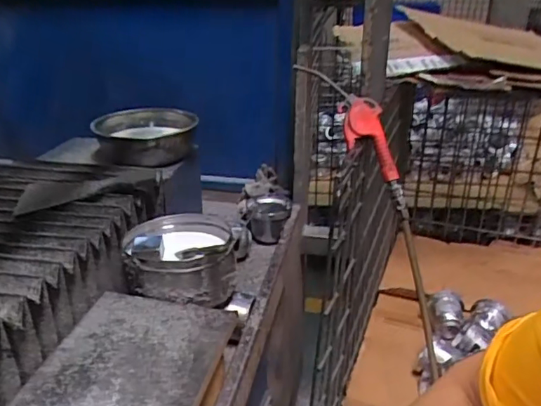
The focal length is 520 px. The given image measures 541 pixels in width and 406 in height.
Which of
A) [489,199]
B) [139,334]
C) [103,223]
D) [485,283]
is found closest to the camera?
[139,334]

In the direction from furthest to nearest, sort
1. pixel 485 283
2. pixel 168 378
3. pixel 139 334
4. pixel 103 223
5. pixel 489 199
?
1. pixel 489 199
2. pixel 485 283
3. pixel 103 223
4. pixel 139 334
5. pixel 168 378

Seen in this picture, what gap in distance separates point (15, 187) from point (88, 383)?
0.389 meters

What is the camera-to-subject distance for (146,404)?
1.730ft

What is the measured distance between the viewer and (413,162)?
5.900 feet

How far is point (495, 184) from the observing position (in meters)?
1.594

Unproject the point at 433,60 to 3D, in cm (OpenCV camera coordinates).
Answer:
(34.7, -30.4, 111.7)

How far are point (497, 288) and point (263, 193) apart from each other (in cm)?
67.4

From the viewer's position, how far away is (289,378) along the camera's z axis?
3.598ft

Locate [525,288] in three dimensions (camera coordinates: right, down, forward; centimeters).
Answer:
(65.2, 21.9, 135.1)

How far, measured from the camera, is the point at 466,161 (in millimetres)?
1622

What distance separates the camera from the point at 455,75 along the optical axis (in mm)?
1059

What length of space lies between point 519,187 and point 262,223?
0.956 meters

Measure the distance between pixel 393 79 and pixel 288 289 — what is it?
1.573 ft

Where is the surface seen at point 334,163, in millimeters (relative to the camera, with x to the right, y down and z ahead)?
(227, -141, 1865)

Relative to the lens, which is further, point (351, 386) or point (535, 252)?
point (535, 252)

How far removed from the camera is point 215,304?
70.4 centimetres

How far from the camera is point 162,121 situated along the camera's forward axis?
39.49 inches

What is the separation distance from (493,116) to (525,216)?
1.068 feet

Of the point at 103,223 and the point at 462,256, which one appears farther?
the point at 462,256

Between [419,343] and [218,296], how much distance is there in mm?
621

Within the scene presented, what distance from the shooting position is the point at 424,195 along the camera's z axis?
5.571ft

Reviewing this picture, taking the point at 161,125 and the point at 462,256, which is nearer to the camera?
the point at 161,125
